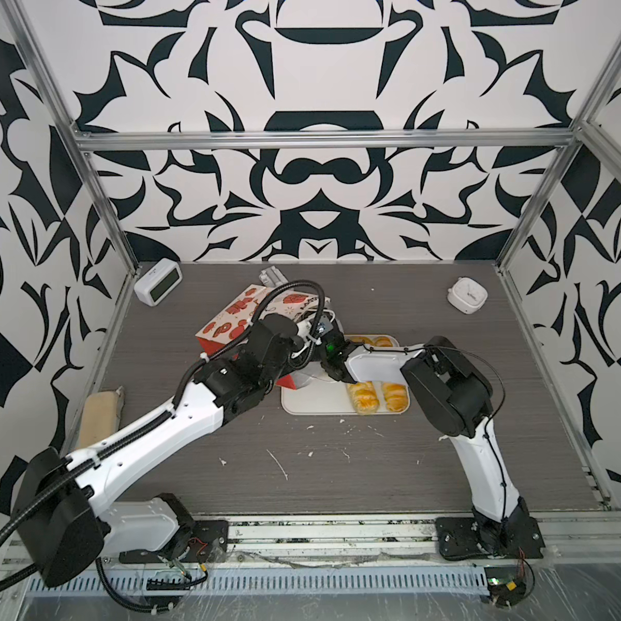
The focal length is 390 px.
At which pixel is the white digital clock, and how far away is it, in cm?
(159, 280), 108.9 cm
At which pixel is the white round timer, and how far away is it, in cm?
(467, 295), 111.0 cm
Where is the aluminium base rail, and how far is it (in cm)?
(352, 555), 74.0 cm
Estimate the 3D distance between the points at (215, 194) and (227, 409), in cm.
73.0
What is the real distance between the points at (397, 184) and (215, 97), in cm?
51.5
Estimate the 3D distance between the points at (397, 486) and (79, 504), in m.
0.62
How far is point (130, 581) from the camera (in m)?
0.71
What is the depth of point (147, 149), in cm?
99.3
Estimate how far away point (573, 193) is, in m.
0.99
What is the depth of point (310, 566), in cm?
72.7
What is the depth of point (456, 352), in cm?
60.5
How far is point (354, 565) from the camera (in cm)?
72.7
